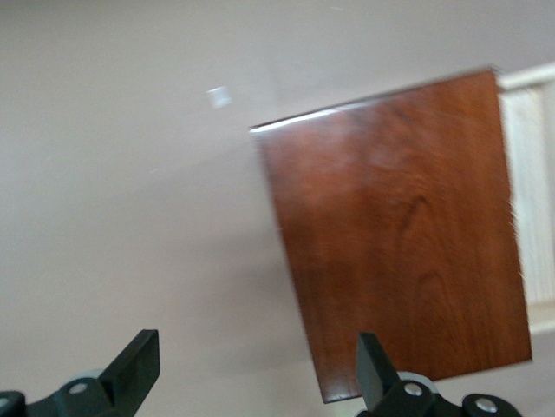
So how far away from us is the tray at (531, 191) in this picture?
0.563 m
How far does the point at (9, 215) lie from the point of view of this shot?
0.587 m
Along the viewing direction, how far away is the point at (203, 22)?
0.521 m
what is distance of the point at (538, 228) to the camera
0.574 m
